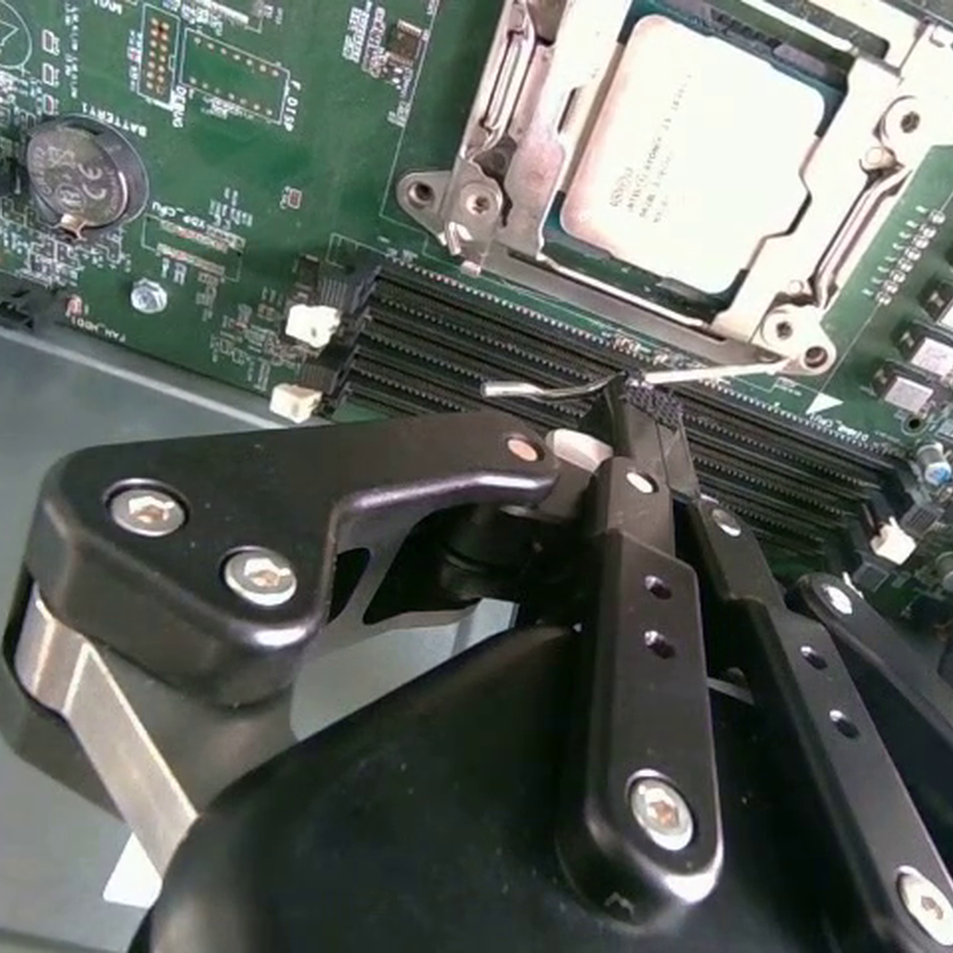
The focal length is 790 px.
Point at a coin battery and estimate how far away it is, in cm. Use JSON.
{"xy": [86, 167], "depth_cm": 15.8}
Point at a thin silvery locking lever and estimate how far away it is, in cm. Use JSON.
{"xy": [683, 376], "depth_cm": 18.2}
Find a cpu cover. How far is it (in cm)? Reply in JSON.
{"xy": [874, 183], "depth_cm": 15.6}
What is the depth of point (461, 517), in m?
0.110
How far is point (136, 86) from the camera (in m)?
0.154
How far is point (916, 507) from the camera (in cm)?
18.0
